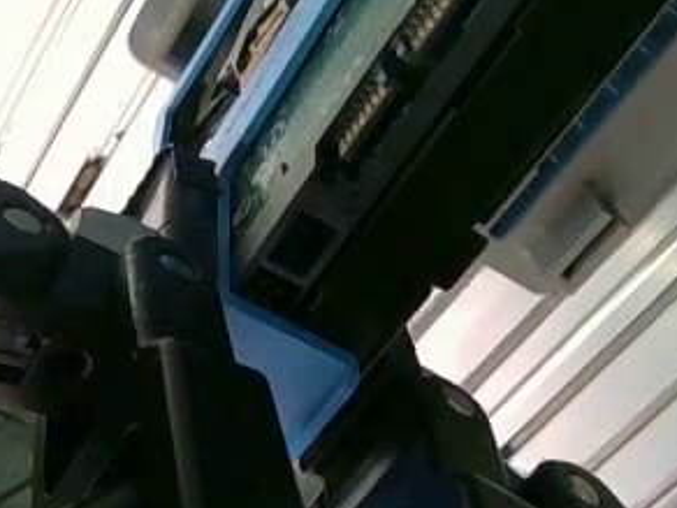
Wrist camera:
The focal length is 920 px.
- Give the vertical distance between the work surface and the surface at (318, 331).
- Approx. 24.2 centimetres
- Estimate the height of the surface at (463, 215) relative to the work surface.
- Approx. 24.2 centimetres
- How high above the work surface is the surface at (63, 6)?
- Approx. 0.0 centimetres
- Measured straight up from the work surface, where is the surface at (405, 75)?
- Approx. 23.8 centimetres
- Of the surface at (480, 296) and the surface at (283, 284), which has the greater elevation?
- The surface at (283, 284)
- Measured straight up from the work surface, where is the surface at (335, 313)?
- Approx. 24.2 centimetres
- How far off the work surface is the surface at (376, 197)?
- Approx. 24.1 centimetres
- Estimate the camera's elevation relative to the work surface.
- Approx. 35.5 centimetres
